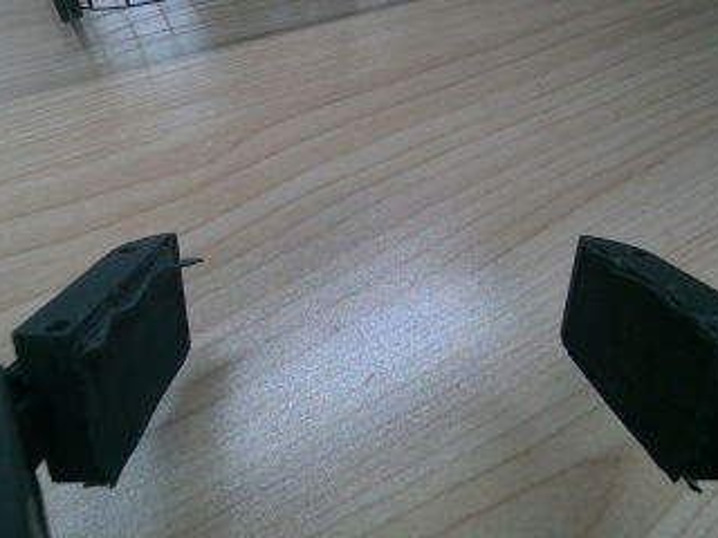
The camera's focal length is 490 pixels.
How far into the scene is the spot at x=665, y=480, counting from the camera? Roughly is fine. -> 110 mm
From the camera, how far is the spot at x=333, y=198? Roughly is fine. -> 144 mm
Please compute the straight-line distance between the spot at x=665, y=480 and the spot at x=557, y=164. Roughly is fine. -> 96 mm
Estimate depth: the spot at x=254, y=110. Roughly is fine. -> 161 mm
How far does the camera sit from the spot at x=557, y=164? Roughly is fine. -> 161 mm
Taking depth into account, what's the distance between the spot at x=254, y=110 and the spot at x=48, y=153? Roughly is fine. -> 64 mm
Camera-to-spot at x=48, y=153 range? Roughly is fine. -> 143 mm
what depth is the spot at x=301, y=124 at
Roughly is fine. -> 160 mm
